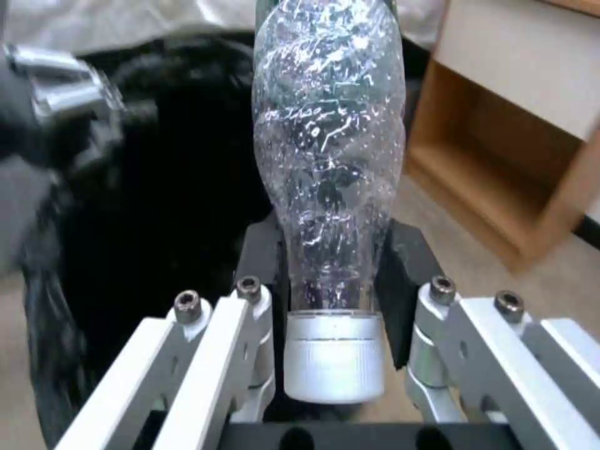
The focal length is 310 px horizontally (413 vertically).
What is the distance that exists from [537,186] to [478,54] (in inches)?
15.73

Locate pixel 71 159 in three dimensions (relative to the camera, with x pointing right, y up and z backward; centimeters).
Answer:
(-16.1, 3.5, -21.1)

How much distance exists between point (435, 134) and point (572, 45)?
0.429 m

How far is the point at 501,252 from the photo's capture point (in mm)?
772

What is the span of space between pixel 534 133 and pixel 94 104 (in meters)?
1.113

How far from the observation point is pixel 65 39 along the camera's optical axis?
0.434m

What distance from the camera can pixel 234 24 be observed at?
1.836 ft

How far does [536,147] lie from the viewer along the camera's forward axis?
0.915 metres

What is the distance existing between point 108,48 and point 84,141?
34.1 centimetres

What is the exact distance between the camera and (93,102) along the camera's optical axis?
0.695ft

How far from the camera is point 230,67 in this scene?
263mm

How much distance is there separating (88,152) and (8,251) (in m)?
0.519

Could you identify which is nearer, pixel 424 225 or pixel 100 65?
pixel 100 65

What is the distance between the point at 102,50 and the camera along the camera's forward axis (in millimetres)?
476

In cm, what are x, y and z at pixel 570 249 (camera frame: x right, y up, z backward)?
(75.8, -5.0, -84.3)

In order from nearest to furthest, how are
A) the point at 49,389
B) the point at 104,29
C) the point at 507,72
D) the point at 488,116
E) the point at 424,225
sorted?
the point at 49,389, the point at 104,29, the point at 507,72, the point at 424,225, the point at 488,116

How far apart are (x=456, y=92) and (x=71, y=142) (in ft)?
3.306

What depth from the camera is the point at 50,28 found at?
16.43 inches

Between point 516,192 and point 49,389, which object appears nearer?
point 49,389

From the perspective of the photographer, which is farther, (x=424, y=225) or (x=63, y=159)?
(x=424, y=225)

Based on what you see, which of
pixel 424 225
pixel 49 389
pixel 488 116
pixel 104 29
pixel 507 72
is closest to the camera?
pixel 49 389

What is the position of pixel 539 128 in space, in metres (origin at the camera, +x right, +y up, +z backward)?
(0.711, 0.218, -0.896)

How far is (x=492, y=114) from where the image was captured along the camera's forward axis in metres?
1.001
